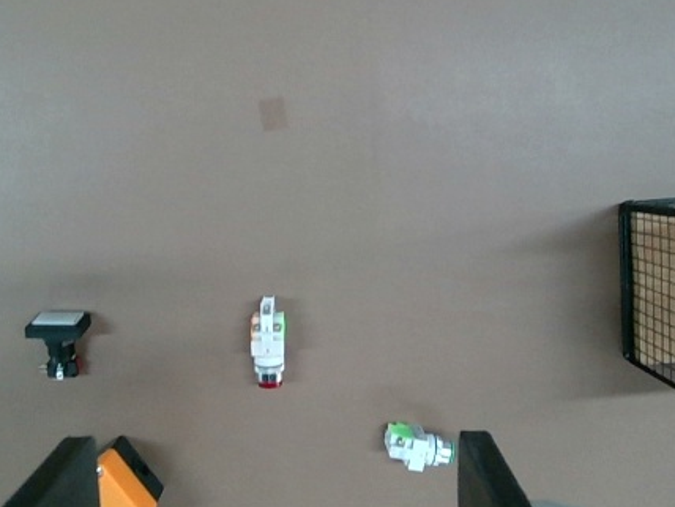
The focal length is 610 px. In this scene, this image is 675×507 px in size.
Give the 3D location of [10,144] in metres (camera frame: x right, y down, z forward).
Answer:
(-0.305, -0.101, 0.553)

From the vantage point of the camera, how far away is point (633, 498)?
63.5 cm

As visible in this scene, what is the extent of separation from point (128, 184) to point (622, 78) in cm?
47.6

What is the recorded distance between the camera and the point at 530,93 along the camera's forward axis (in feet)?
1.877

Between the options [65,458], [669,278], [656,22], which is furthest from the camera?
[656,22]

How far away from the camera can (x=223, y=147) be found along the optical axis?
0.564 meters

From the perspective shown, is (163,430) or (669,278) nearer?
(669,278)

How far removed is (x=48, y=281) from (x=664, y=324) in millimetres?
564

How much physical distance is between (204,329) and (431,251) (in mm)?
230

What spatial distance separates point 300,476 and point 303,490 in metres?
0.015

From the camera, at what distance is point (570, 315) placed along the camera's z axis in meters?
0.605

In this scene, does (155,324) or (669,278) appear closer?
(669,278)

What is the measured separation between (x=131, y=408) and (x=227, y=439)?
98 mm

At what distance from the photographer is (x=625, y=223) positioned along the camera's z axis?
58.9 centimetres

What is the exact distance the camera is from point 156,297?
0.582 meters

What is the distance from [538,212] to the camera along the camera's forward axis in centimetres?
58.9

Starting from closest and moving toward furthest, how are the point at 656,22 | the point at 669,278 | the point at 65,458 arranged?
the point at 65,458, the point at 669,278, the point at 656,22

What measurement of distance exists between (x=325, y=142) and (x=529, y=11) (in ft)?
0.741

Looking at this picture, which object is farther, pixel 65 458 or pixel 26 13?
pixel 26 13

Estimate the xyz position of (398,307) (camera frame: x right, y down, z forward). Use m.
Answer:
(0.058, 0.051, 0.595)

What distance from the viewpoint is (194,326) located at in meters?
0.587

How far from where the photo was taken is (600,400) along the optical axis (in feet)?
2.030

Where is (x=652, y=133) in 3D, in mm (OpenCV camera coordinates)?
(301, -115, 584)
